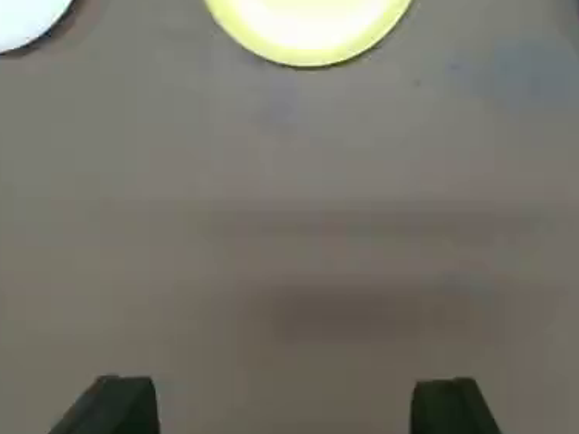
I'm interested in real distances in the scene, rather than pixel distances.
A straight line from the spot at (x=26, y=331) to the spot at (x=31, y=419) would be 3.4 inches long.
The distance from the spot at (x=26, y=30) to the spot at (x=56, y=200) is 5.8 inches.
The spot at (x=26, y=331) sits 22.3 inches from the camera.
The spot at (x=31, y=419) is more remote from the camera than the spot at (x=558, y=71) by 3.7 inches.
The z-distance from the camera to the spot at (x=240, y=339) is 21.8 inches.
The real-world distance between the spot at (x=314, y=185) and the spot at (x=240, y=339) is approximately 6.2 inches.
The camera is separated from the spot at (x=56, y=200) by 21.4 inches.
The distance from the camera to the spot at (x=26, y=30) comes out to 19.9 inches.
